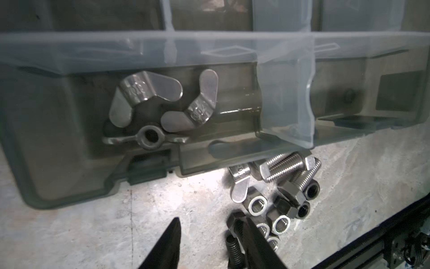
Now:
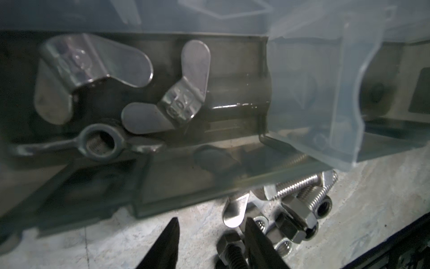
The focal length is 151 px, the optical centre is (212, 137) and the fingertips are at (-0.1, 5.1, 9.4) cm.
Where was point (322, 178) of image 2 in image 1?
[306, 163]
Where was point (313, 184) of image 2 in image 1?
[301, 169]
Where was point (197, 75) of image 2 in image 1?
[210, 91]
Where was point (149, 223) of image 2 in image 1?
[175, 201]
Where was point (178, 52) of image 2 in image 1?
[197, 77]
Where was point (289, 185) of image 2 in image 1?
[281, 169]
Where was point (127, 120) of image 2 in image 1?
[165, 123]
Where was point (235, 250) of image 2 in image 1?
[241, 224]
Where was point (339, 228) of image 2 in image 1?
[331, 212]
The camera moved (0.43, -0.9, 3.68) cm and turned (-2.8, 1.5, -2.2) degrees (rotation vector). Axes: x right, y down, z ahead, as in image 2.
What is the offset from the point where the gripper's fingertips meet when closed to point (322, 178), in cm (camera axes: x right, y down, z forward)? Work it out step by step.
In image 1: (306, 163)
Lens distortion: small
Without the rotation = (306, 163) rotated by (2.8, -1.5, 2.2) degrees = (299, 159)
Parallax in x = 299 - 322 = -23 px
Pixels from centre = 299 - 212 = 87 px
Depth = (focal length * move right - pixels from centre * move ahead) / parallax = (151 * 0.43 - 87 * 3.68) / (-23) = (64.93 - 320.16) / (-23) = -255.23 / (-23) = 11.1 cm
Right of the camera ≈ 8.1 cm
Down from the camera ≈ 2.8 cm
From the fingertips = (right, down, depth) - fingertips = (8.1, 2.8, 11.1) - (-0.1, 5.1, 9.4) = (8.2, -2.3, 1.7) cm
Would the fingertips close on that exact spot? no
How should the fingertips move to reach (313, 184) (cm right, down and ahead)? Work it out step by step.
In image 1: (301, 169)
Lens distortion: small
Without the rotation = (301, 169) rotated by (2.8, -1.5, 2.2) degrees = (294, 164)
Parallax in y = 164 - 184 = -20 px
Pixels from centre = 164 - 137 = 27 px
Depth = (focal length * move down - pixels from centre * move ahead) / parallax = (151 * (-0.9) - 27 * 3.68) / (-20) = (-135.9 - 99.36) / (-20) = -235.26 / (-20) = 11.8 cm
Right of the camera ≈ 8.0 cm
Down from the camera ≈ 3.4 cm
From the fingertips = (right, down, depth) - fingertips = (8.0, 3.4, 11.8) - (-0.1, 5.1, 9.4) = (8.1, -1.7, 2.4) cm
Would the fingertips close on that exact spot? no
